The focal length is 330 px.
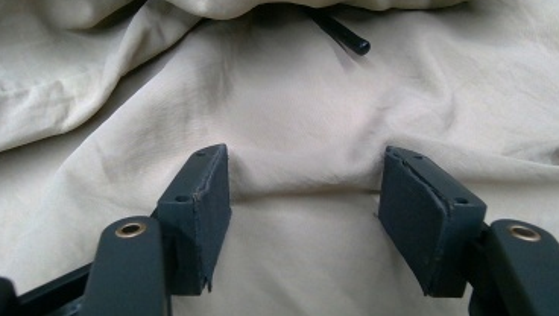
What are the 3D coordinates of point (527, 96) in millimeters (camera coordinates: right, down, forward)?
(107, -26, 141)

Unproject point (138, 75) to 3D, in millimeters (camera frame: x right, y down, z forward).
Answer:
(-64, -38, 151)

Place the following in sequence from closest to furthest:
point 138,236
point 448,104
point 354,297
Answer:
1. point 138,236
2. point 354,297
3. point 448,104

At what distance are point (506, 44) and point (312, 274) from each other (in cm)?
15.3

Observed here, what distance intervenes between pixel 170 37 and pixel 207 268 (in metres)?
0.11

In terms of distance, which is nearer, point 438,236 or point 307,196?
point 438,236

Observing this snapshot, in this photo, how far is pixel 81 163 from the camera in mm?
111

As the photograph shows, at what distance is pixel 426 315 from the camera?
0.308 ft

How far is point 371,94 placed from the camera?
0.14 metres

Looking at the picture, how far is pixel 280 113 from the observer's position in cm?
13.7

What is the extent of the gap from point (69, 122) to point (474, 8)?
20.3 centimetres

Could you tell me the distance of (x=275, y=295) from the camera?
0.10m

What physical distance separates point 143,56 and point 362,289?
126 mm

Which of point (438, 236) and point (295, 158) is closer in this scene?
point (438, 236)

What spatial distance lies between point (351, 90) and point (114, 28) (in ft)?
0.40

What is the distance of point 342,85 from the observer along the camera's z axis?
5.83 inches

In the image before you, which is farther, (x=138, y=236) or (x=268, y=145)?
(x=268, y=145)

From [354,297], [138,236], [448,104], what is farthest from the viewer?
[448,104]

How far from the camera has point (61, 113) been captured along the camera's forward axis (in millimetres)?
127

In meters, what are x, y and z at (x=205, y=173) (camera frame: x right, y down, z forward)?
(-0.018, 0.004, 0.082)

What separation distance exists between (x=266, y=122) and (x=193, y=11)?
0.06 meters

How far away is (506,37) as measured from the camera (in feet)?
0.55

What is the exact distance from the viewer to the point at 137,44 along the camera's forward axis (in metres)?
0.14
